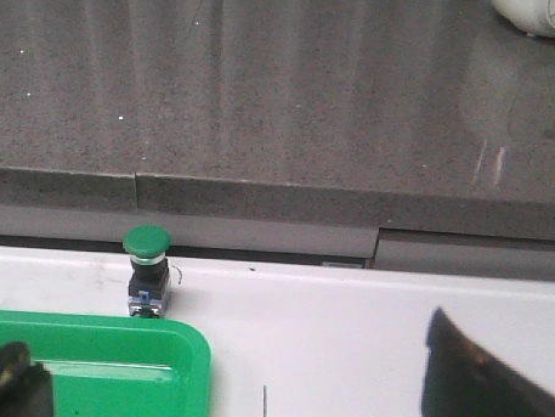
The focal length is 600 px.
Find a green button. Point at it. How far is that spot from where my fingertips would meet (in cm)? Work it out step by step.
Where the fingertips would meet: at (236, 381), depth ≈ 11.7 cm
Green button: at (145, 242), depth ≈ 48.3 cm
Forward = object depth - fingertip depth = 48.3 - 11.7 = 36.6 cm
Right of the fingertips ≈ -6.4 cm
Down from the fingertips ≈ -1.1 cm
Total distance = sqrt(forward^2 + right^2 + down^2) = sqrt(36.6^2 + (-6.4)^2 + (-1.1)^2) = 37.2 cm
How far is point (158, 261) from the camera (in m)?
0.485
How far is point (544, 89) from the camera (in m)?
0.722
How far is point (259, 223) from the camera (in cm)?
56.4
